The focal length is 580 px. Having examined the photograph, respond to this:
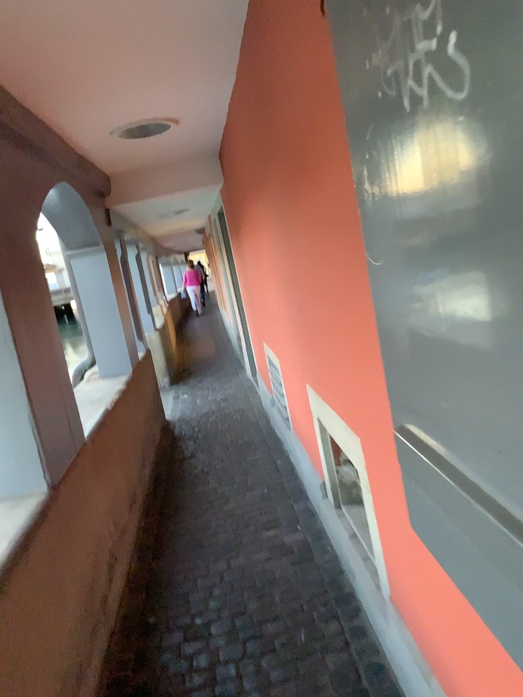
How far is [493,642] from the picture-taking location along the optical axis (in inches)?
39.1

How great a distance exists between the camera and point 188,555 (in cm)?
288

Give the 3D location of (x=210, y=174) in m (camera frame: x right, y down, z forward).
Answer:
(-0.42, -1.38, 4.81)

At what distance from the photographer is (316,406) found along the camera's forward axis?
8.03ft

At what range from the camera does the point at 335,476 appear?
2465 millimetres

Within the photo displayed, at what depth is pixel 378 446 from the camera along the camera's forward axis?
1609mm

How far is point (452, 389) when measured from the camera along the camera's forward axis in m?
0.74

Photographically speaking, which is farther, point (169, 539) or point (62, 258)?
point (62, 258)

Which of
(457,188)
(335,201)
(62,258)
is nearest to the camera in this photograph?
(457,188)

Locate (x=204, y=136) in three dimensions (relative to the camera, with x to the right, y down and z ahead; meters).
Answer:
(-0.36, -1.31, 3.70)

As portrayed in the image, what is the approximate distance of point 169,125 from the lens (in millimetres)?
3279

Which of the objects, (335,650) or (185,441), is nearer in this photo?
(335,650)

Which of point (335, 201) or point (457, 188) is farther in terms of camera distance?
point (335, 201)

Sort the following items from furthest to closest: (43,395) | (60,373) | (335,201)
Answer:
1. (60,373)
2. (43,395)
3. (335,201)

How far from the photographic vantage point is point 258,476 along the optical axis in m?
3.73

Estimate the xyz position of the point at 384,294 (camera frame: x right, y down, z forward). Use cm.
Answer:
(20, -8, 96)

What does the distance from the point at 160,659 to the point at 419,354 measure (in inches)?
71.8

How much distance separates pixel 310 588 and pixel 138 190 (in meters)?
3.48

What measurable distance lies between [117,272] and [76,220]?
21.3 inches

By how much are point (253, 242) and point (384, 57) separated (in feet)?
7.60

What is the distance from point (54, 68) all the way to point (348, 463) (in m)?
1.90

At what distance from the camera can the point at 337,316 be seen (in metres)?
1.62

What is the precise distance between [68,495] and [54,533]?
9.5 inches
